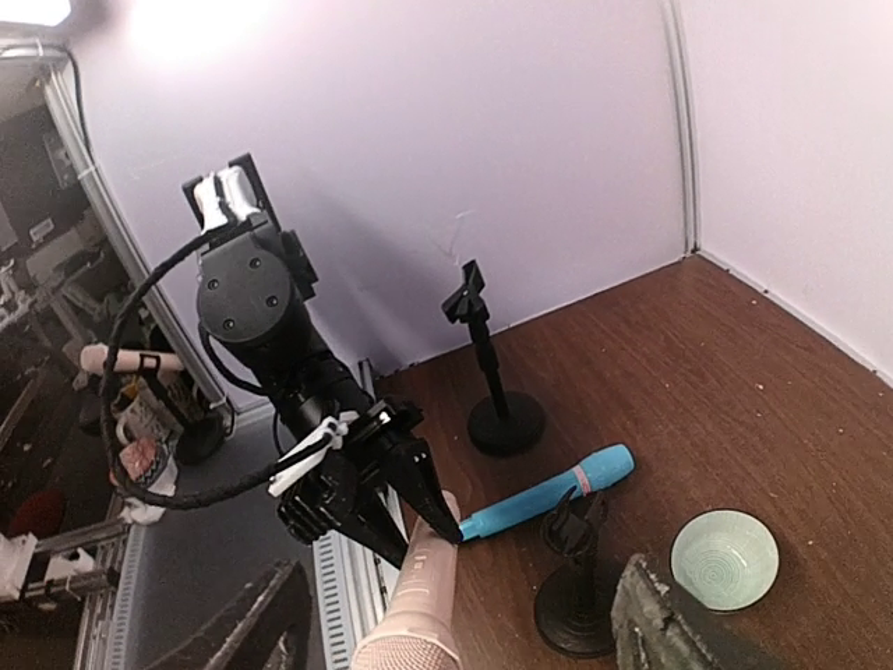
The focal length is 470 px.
**Question:** Judging by the picture, is the cream microphone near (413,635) right of the gripper or left of it?
**Answer:** left

**Question:** In the photo, is the cream microphone further right or further left than the white bowl near (723,559)?
**Answer:** left

**Question:** Should the gripper move down or up in the image to line up with the white bowl near (723,559)?
**Answer:** down

**Question:** compared to the cream microphone, is the white bowl near (723,559) farther from or closer to the camera?
**Answer:** farther

